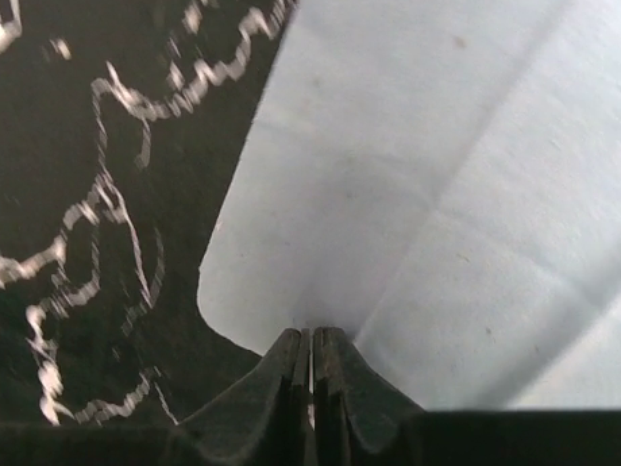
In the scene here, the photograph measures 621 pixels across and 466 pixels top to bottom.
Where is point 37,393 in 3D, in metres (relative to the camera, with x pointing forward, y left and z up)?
(0.199, 0.104, -0.061)

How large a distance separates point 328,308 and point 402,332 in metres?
0.022

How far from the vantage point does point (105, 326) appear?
176mm

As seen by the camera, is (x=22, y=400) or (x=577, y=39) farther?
(x=22, y=400)

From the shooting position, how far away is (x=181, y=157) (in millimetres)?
144

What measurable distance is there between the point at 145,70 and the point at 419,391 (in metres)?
0.115

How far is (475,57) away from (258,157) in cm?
5.7

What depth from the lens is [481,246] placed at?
0.131m

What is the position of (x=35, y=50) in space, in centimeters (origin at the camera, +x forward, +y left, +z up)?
(14.4, 7.2, 4.8)

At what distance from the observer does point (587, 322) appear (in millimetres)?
131

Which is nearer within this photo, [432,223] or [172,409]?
[432,223]

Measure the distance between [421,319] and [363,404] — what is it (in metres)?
0.061

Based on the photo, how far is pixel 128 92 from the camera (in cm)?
14.1

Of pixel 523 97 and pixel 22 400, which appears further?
pixel 22 400

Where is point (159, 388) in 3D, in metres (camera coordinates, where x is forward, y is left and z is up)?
(0.180, 0.052, -0.053)

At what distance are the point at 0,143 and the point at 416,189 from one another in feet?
0.397

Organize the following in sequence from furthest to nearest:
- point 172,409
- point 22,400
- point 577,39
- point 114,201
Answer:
point 22,400, point 172,409, point 114,201, point 577,39

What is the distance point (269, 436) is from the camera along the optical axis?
7.2 centimetres

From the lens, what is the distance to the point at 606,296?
12.7 cm

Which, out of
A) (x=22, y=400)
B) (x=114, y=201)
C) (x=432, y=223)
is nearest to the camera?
(x=432, y=223)

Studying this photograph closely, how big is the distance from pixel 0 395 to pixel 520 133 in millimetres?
207

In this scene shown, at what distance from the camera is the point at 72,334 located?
0.181 m

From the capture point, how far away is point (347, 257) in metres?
0.142
